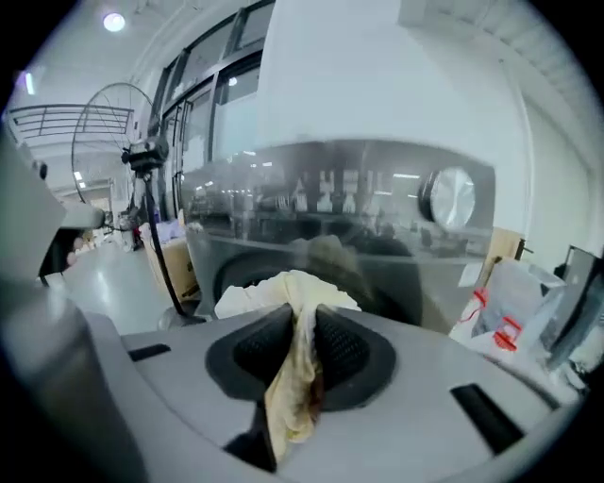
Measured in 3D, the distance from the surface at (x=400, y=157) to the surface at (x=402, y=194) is 44 millimetres.
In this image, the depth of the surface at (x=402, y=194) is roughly 141 millimetres.
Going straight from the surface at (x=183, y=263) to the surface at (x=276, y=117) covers 1314 millimetres.
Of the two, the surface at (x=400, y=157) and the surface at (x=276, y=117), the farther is the surface at (x=276, y=117).
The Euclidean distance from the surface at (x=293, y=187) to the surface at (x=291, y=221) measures 45 millimetres.
